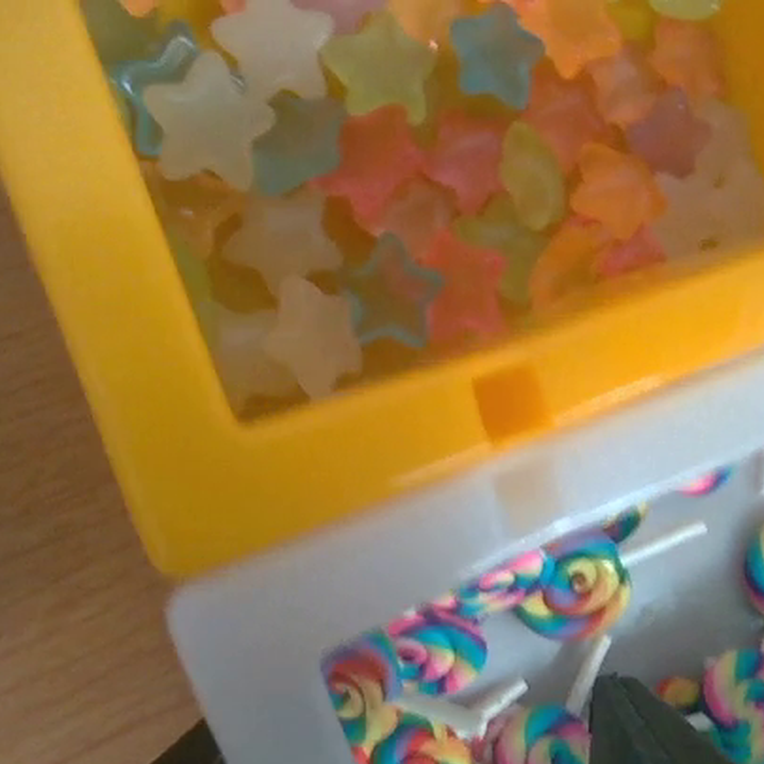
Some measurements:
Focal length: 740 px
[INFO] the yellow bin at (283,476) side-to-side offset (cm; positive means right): -1.6
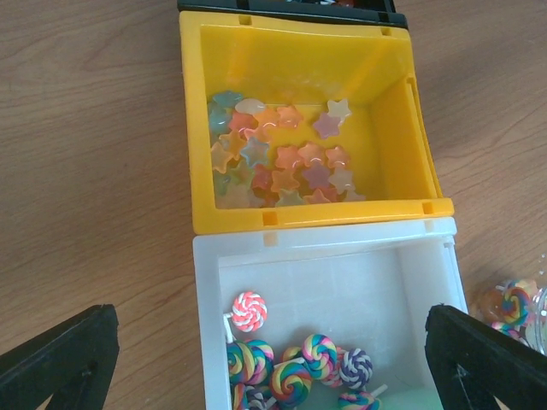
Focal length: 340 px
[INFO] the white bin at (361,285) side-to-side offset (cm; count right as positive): 6.5
